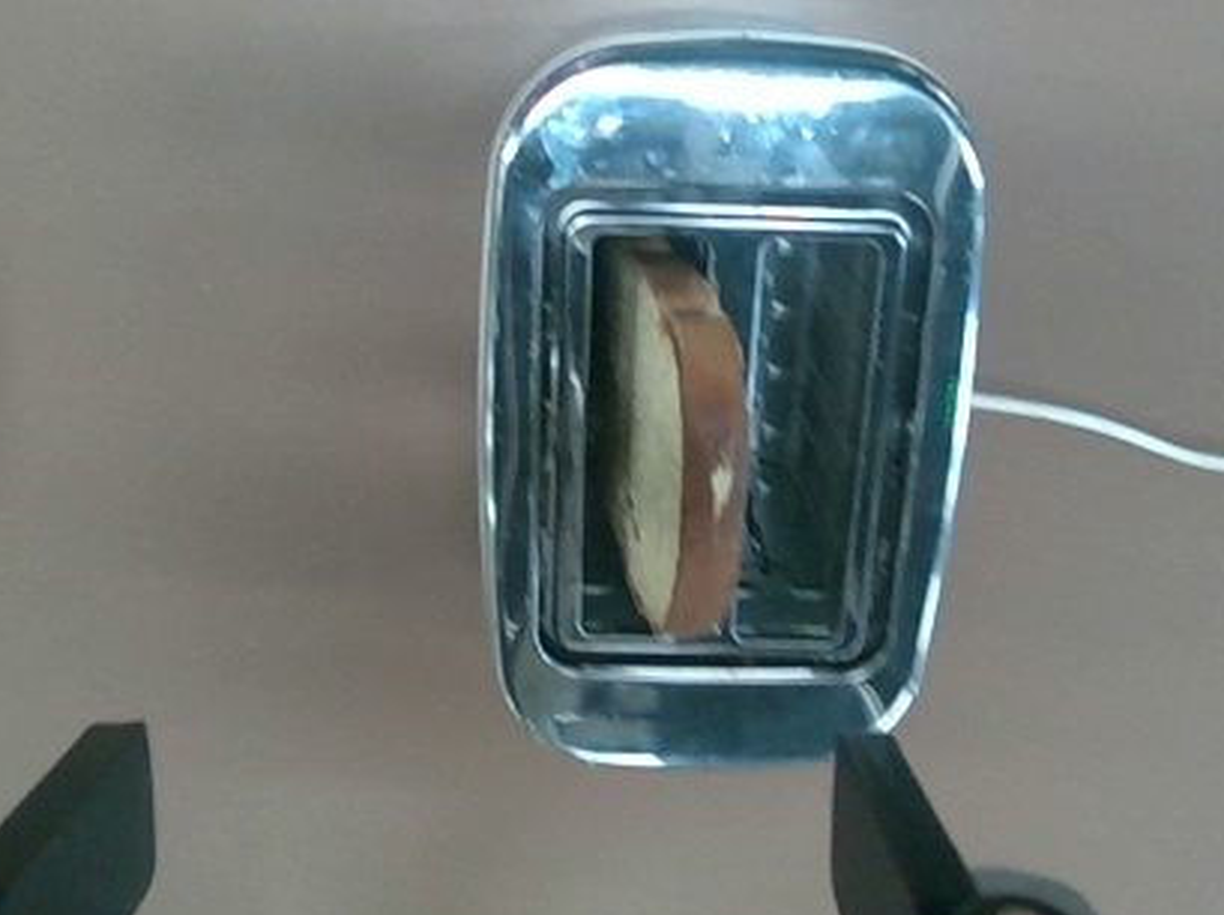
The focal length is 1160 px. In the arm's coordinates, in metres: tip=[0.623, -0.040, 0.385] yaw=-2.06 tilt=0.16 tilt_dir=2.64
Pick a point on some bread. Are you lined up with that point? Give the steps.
Bread: pixel (677, 369)
Spot straight below the gripper: (542, 349)
Error right in the image ≈ 0.038 m
Error up in the image ≈ 0.008 m
Image right, in the arm's axes = (cos(yaw), sin(yaw)) = (cos(-2.06), sin(-2.06)) = (-0.470, -0.883)
Image up, in the arm's axes = (-sin(yaw), cos(yaw)) = (0.883, -0.470)
Move = error right × image right + error up × image up = 0.038 × (-0.470, -0.883) + 0.008 × (0.883, -0.470) = (-0.011, -0.037) m
Target = tip + move = (0.623, -0.040) + (-0.011, -0.037) = (0.612, -0.077) m
Length of the move = √((-0.011)² + (-0.037)²) = 0.039 m
Lined up (within 0.02 m)? 0.039 ≥ 0.02, so no
